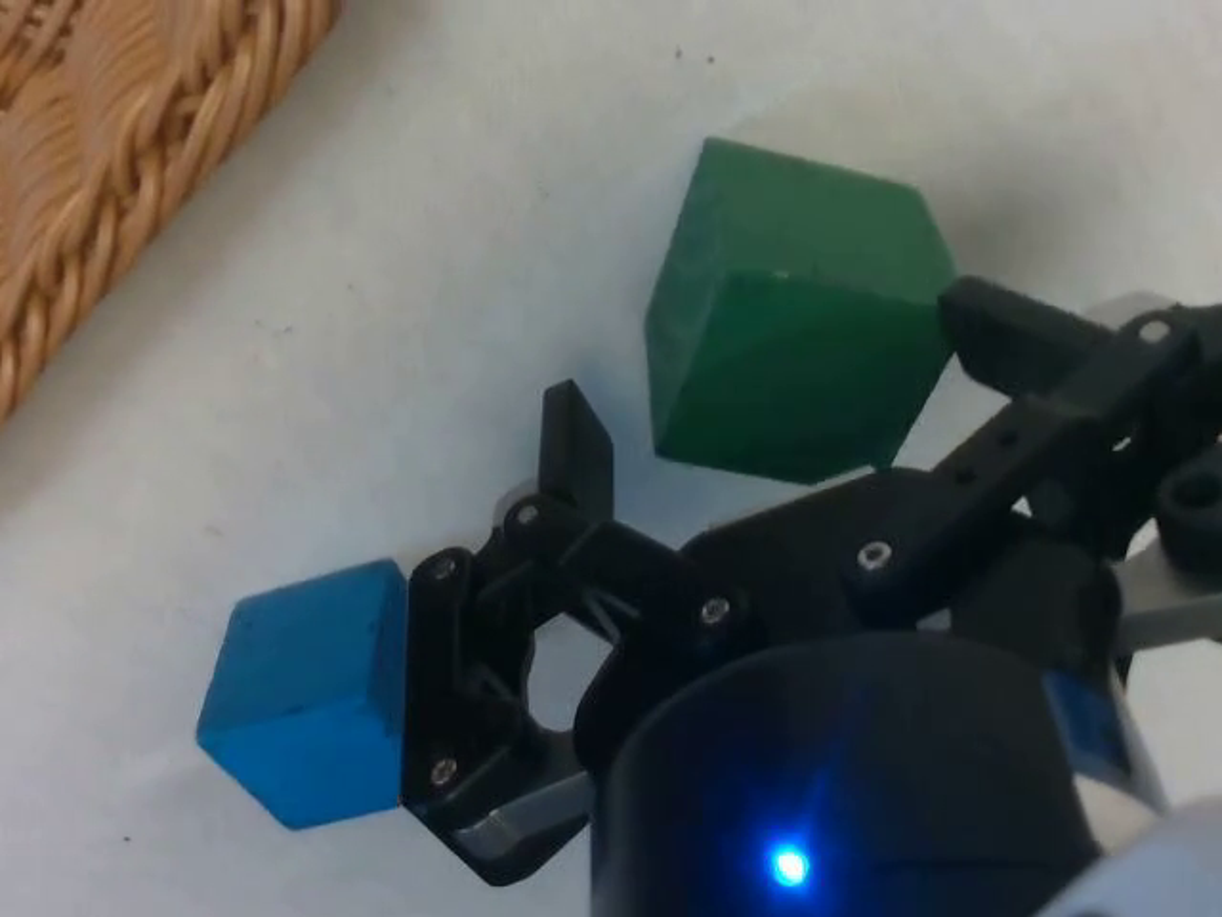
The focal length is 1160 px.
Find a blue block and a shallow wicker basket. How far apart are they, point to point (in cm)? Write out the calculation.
Blue block: at (302, 705), depth ~ 30.0 cm
Shallow wicker basket: at (128, 96), depth ~ 17.9 cm
Offset in the image plane ~ 11.7 cm
Depth offset = 30.0 - 17.9 = 12.1 cm
Straight-line distance = sqrt(offset in the image plane**2 + depth offset**2) = sqrt(11.7**2 + 12.1**2) = 16.8 cm
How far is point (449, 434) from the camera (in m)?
0.301
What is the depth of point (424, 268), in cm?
26.8
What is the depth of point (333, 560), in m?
0.331
